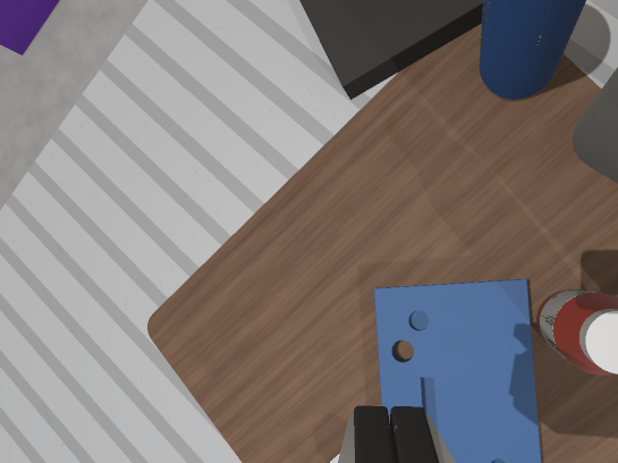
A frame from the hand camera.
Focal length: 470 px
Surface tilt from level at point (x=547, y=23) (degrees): 90
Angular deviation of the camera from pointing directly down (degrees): 20
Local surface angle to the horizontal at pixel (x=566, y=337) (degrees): 67
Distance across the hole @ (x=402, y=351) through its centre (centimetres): 1.6
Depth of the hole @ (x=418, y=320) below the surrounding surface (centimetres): 0.7
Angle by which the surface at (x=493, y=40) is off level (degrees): 90
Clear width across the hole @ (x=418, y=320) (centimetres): 1.4
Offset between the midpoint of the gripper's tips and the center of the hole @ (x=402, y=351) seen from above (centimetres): 3.5
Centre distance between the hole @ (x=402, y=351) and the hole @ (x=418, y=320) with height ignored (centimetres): 2.5
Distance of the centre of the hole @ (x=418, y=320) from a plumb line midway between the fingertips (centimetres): 1.6
